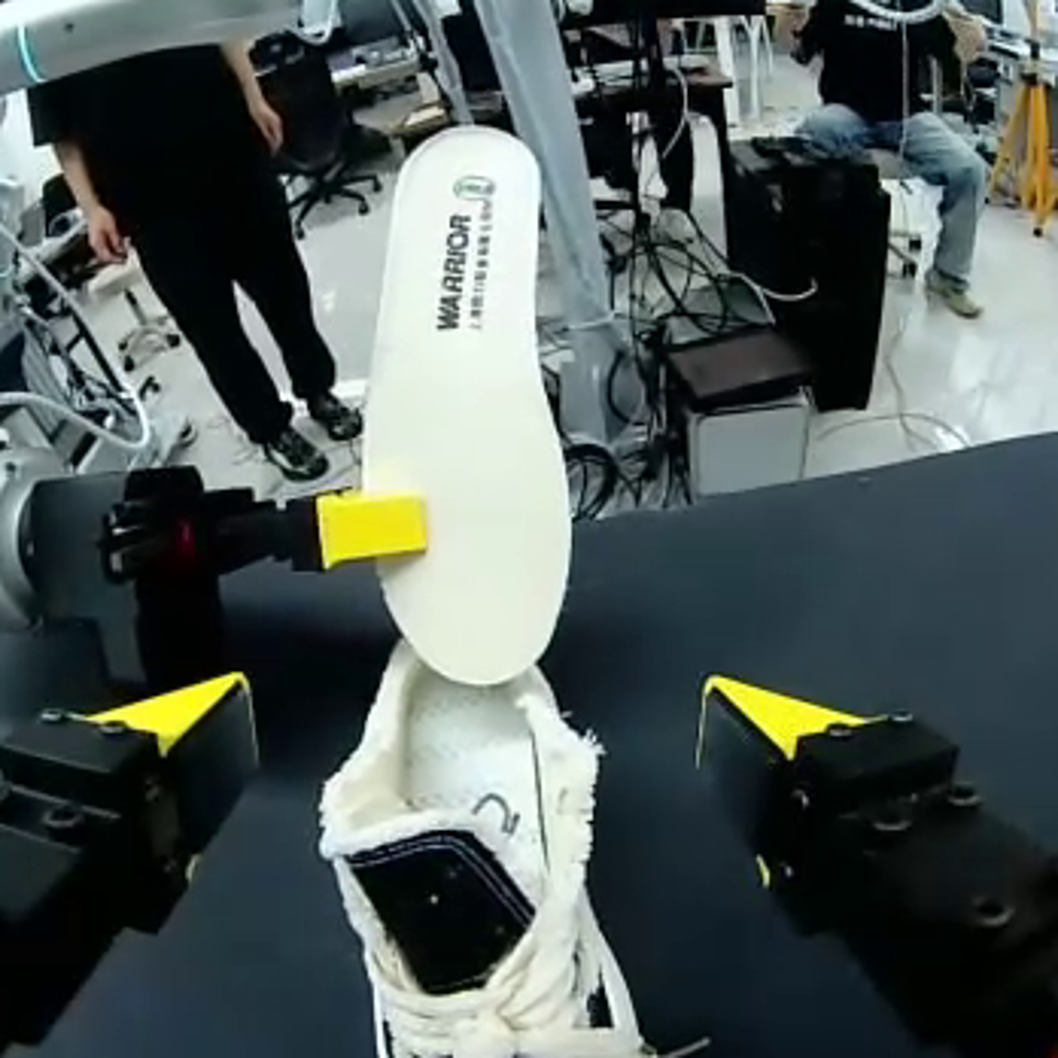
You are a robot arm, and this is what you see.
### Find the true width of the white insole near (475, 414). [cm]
about 7 cm

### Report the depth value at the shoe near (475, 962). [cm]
about 15 cm

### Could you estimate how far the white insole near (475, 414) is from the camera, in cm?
about 25 cm

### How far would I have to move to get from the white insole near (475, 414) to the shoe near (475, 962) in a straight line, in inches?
about 8 in

